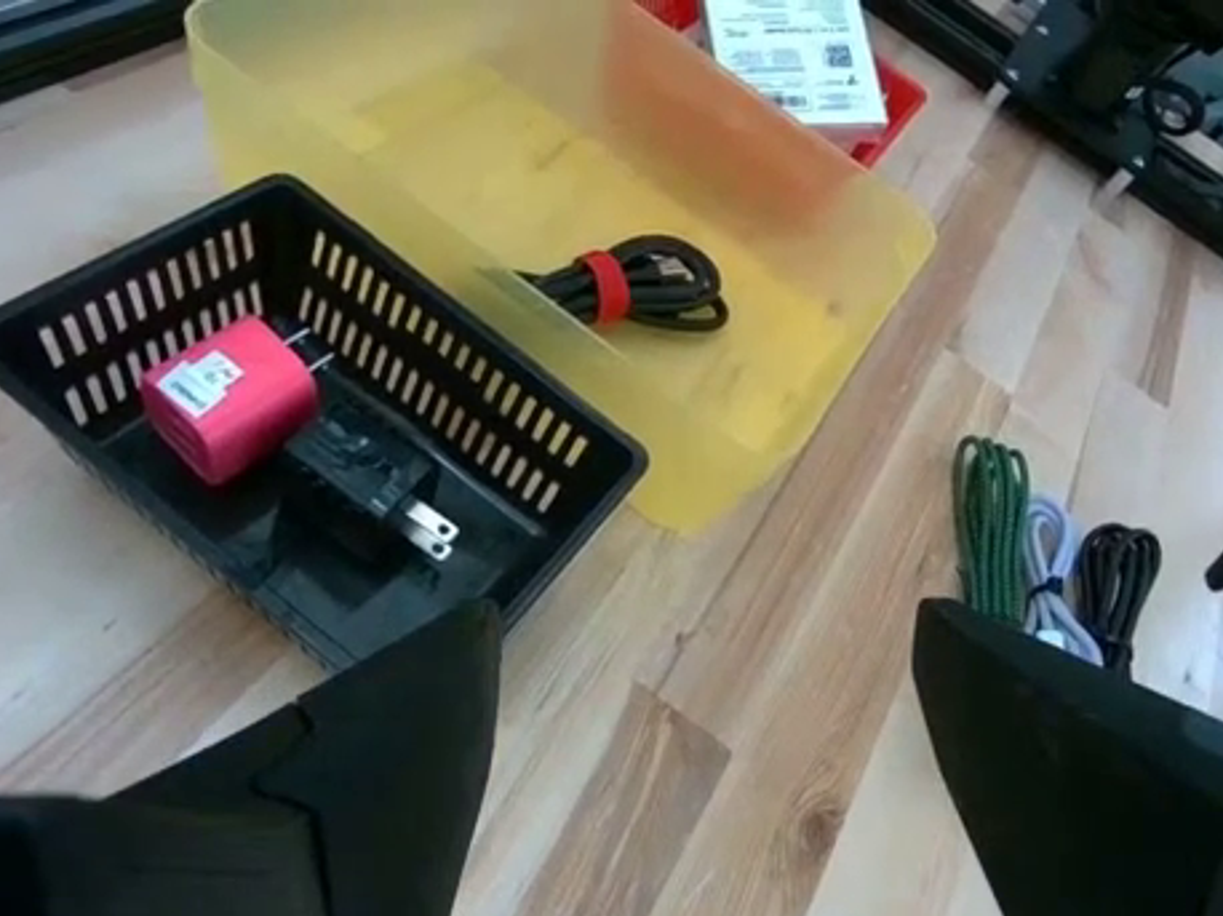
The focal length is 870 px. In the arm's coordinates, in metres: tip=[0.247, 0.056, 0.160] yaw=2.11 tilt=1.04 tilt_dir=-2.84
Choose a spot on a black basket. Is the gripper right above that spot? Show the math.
Black basket: pixel (100, 337)
Spot straight below the gripper: (447, 906)
Offset right in the image ≈ -0.128 m
Offset up in the image ≈ 0.134 m
Image right, in the arm's axes = (cos(yaw), sin(yaw)) = (cos(2.11), sin(2.11)) = (-0.513, 0.858)
Image up, in the arm's axes = (-sin(yaw), cos(yaw)) = (-0.858, -0.513)
Move = offset right * image right + offset up * image up = -0.128 * (-0.513, 0.858) + 0.134 * (-0.858, -0.513) = (-0.049, -0.179) m
Goal = tip + move = (0.247, 0.056) + (-0.049, -0.179) = (0.198, -0.123) m
Length of the move = sqrt((-0.049)^2 + (-0.179)^2) = 0.186 m
Lined up (within 0.02 m)? 0.186 >= 0.02, so no
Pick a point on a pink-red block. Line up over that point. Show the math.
Pink-red block: pixel (214, 404)
Spot straight below the gripper: (447, 906)
Offset right in the image ≈ -0.093 m
Offset up in the image ≈ 0.121 m
Image right, in the arm's axes = (cos(yaw), sin(yaw)) = (cos(2.11), sin(2.11)) = (-0.513, 0.858)
Image up, in the arm's axes = (-sin(yaw), cos(yaw)) = (-0.858, -0.513)
Move = offset right * image right + offset up * image up = -0.093 * (-0.513, 0.858) + 0.121 * (-0.858, -0.513) = (-0.056, -0.142) m
Goal = tip + move = (0.247, 0.056) + (-0.056, -0.142) = (0.191, -0.086) m
Length of the move = sqrt((-0.056)^2 + (-0.142)^2) = 0.153 m
Lined up before moving (within 0.02 m)? 0.153 >= 0.02, so no
